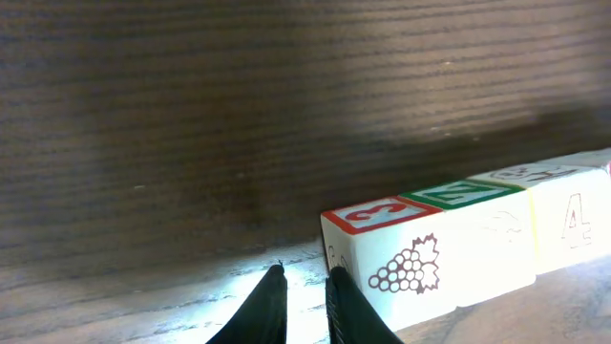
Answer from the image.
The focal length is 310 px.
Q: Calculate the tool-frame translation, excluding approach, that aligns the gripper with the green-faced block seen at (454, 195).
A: right: 5.0 cm, then up: 2.0 cm
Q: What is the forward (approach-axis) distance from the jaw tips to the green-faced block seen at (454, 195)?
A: approximately 1.8 cm
